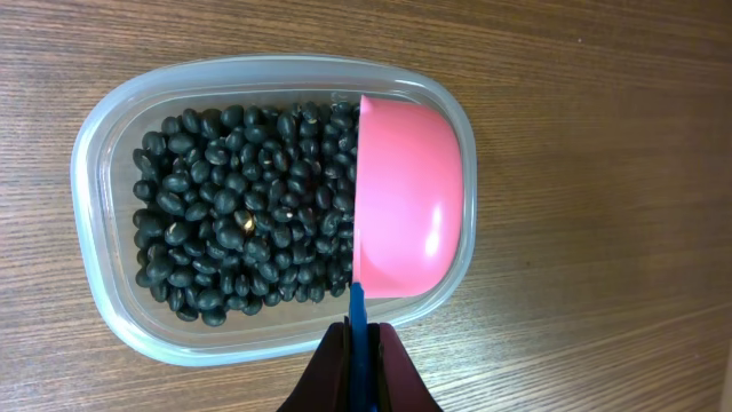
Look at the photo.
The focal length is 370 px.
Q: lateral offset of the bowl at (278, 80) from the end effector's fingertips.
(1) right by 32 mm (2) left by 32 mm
2
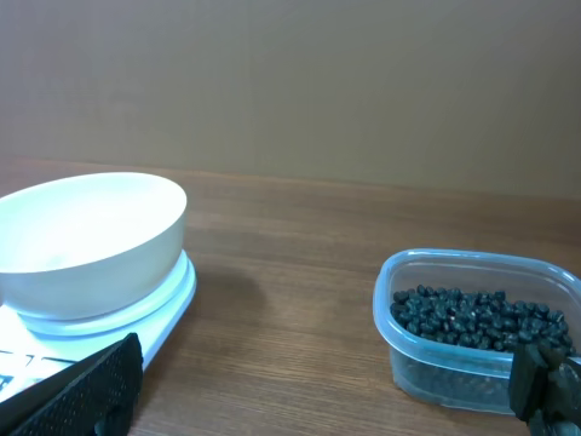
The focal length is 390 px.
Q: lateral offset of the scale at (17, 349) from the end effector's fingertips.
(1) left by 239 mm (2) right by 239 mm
1
